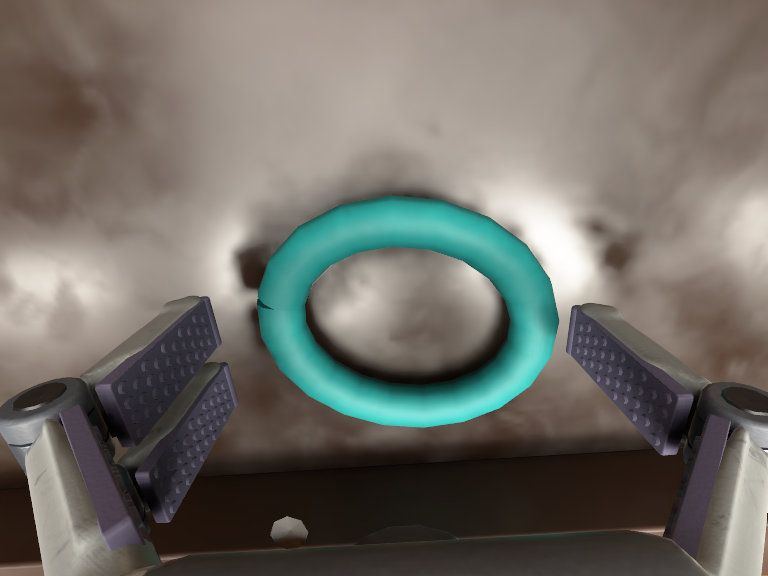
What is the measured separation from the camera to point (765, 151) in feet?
0.430

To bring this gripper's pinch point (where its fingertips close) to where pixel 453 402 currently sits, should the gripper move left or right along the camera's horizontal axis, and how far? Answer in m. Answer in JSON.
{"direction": "right", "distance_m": 0.025}

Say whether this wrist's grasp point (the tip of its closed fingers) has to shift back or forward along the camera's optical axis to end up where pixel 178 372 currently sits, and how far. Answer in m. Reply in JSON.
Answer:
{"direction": "back", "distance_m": 0.028}

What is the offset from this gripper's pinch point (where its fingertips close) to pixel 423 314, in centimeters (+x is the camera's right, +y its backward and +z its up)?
(1.3, -2.3, 0.7)

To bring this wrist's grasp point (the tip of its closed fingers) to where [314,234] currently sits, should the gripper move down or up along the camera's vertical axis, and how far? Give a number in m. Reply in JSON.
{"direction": "up", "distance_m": 0.036}

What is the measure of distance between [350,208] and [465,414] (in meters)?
0.094

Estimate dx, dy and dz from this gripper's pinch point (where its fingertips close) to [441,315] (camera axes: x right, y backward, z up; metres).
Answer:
(0.020, -0.024, 0.007)

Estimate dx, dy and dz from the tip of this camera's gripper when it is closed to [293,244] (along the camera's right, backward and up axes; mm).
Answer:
(-35, 4, 33)

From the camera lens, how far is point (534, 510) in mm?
159

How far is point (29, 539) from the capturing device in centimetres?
16.4

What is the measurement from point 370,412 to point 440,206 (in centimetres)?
8.6

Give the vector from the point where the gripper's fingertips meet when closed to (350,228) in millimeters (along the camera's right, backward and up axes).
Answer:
(-15, 9, 38)

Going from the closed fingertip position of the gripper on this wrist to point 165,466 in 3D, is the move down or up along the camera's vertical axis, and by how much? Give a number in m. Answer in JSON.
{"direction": "down", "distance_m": 0.028}

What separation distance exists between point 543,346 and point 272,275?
4.06 inches

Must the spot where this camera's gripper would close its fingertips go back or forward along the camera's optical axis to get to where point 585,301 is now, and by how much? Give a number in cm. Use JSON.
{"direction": "forward", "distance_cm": 2.2}

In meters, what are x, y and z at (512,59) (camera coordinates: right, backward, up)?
(0.041, -0.120, 0.073)

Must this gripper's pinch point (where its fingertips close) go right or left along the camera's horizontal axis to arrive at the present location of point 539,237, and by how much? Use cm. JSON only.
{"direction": "right", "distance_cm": 5.6}

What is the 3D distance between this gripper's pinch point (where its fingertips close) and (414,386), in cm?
3.9

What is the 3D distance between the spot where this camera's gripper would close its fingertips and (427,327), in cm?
3.0

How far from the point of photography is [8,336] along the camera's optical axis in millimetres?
157
